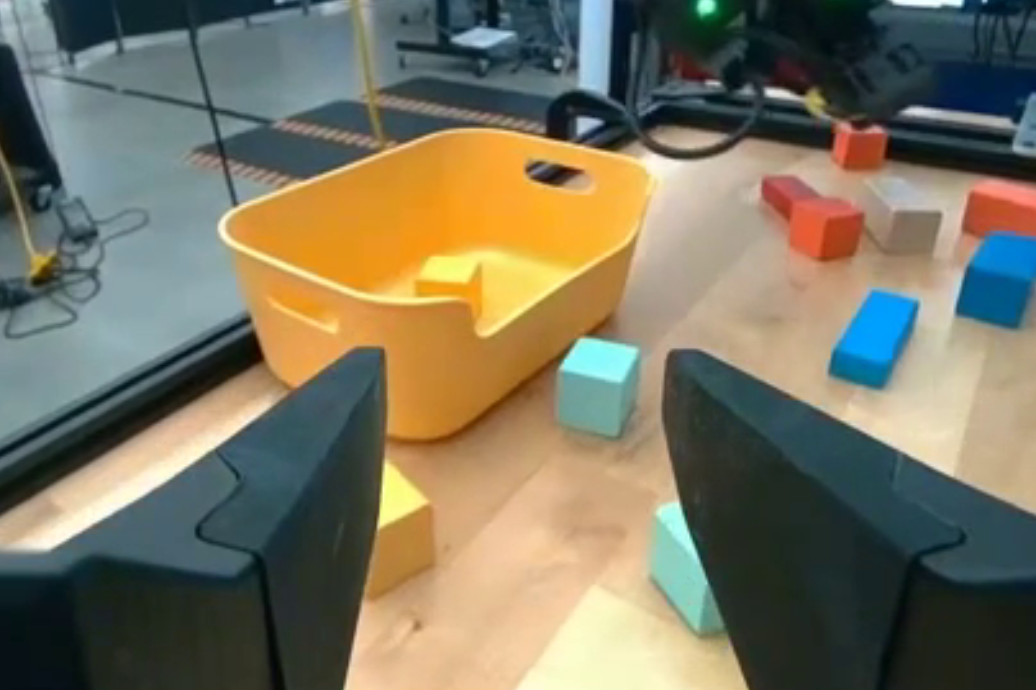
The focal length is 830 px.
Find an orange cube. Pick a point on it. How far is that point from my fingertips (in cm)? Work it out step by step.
Where the fingertips would meet: pixel (525, 401), depth ≈ 11.0 cm
Orange cube: pixel (827, 221), depth ≈ 50.4 cm
Forward = object depth - fingertip depth = 50.4 - 11.0 = 39.4 cm
Right of the fingertips ≈ 22.0 cm
Down from the fingertips ≈ -3.9 cm
Straight-line distance = √(forward² + right² + down²) = √(39.4² + 22.0² + (-3.9)²) = 45.3 cm
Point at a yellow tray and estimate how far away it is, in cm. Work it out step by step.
Position in the image: (334, 237)
Opposite edges: (262, 349), (645, 210)
Size in the image = √((645 - 262)² + (349 - 210)²) = 407 px
Actual size ≈ 21.0 cm
Distance = focal length × actual size / size in the image = 830 × 21.0 / 407 = 42.8 cm
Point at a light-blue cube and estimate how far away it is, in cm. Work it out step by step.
Position in the image: (598, 383)
Opposite edges: (587, 430), (607, 342)
Size in the image = √((607 - 587)² + (430 - 342)²) = 90 px
Actual size ≈ 3.9 cm
Distance = focal length × actual size / size in the image = 830 × 3.9 / 90 = 36.0 cm
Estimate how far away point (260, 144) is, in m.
3.665
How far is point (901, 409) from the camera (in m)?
0.377
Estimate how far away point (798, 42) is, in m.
0.512
